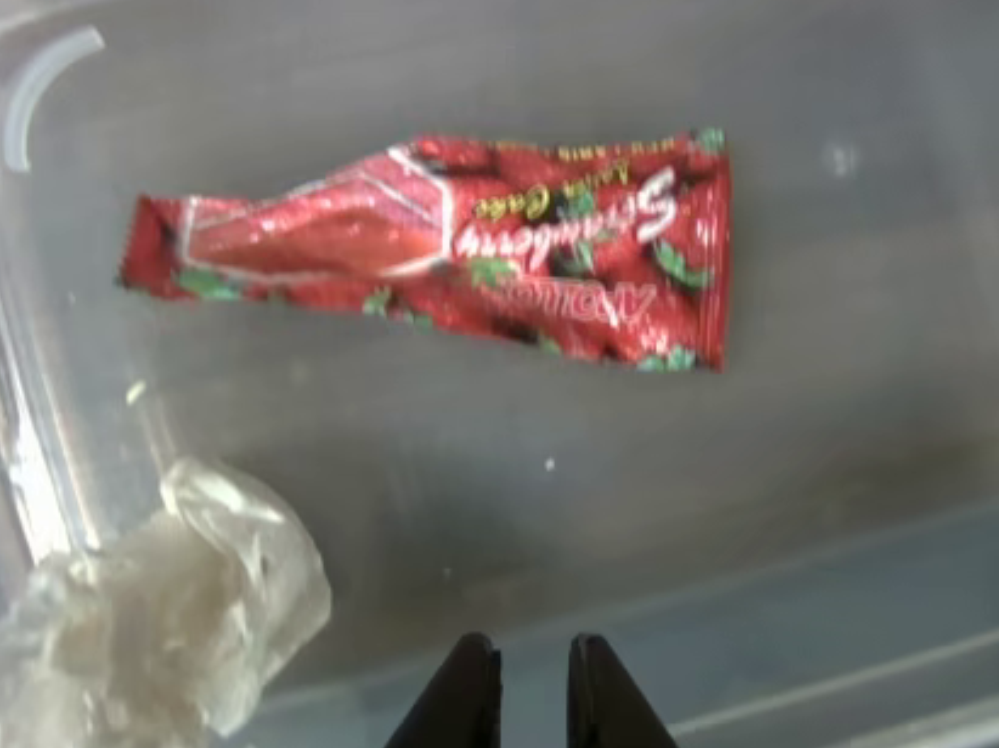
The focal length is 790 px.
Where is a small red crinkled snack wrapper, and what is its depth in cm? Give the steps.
Pixel: (548, 248)
Edge pixels: (127, 250), (727, 250)
Apparent span = 727 - 127 = 600 px
Real span ≈ 14.1 cm
Depth = focal length * real span / apparent span = 790 * 14.1 / 600 = 18.6 cm
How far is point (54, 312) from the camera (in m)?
0.186
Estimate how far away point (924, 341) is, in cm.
20.0
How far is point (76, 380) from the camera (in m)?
0.187
